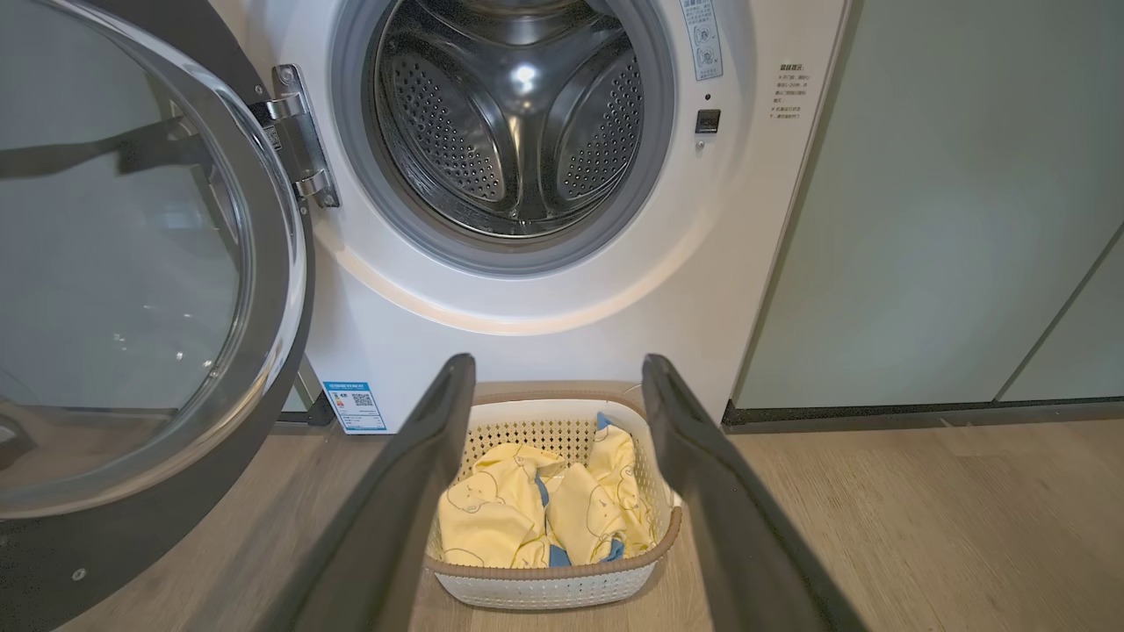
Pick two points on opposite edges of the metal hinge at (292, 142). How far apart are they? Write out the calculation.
Physical size ≈ 11.5 cm
Endpoints: (272, 77), (309, 197)
Apparent size = √((309 - 272)² + (197 - 77)²) = 126 px
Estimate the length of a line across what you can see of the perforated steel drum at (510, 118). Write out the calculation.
Physical size ≈ 26.7 cm
Endpoints: (376, 118), (643, 118)
Apparent size = 643 - 376 = 267 px
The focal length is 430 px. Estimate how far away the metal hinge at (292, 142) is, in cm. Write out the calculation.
Depth = focal length · physical size / apparent size = 430 · 11.5 / 126 = 39.2 cm
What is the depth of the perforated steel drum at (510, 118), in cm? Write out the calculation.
Depth = focal length · physical size / apparent size = 430 · 26.7 / 267 = 43.0 cm
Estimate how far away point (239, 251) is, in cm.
35.3
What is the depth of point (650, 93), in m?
0.41
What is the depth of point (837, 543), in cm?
56.1
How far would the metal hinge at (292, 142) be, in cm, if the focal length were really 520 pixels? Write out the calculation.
Depth = focal length · physical size / apparent size = 520 · 11.5 / 126 = 47.5 cm
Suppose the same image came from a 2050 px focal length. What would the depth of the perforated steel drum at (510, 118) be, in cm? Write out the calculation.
Depth = focal length · physical size / apparent size = 2050 · 26.7 / 267 = 205.0 cm
